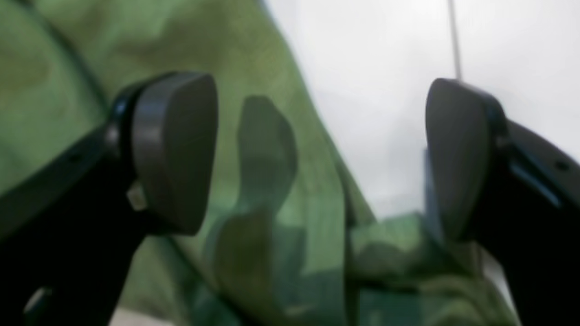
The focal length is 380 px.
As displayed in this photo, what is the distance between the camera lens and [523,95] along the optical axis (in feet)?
0.344

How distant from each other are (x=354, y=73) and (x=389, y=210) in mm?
46

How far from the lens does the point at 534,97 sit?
10.4 cm

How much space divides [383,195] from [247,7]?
0.243ft

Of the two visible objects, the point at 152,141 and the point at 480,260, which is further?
the point at 480,260

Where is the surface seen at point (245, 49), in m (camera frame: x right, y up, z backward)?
(-0.014, 0.037, -0.120)

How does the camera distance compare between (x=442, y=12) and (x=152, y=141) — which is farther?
(x=442, y=12)

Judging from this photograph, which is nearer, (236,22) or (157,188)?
(157,188)

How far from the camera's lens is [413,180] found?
4.77 inches

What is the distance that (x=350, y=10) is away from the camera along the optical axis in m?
0.120

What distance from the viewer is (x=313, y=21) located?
4.95 inches

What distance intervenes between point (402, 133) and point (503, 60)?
0.037 metres

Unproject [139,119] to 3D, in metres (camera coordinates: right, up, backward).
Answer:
(-0.029, 0.008, -0.074)

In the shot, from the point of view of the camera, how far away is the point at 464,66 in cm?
11.0

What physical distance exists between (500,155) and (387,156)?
0.056 m

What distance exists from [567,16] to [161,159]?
0.366 ft

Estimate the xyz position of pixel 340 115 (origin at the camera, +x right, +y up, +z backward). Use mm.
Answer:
(17, 16, -128)

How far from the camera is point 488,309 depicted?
0.345 feet

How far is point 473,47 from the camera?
0.354 feet

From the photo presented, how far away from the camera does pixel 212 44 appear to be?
123 millimetres

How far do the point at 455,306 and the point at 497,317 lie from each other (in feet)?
0.037
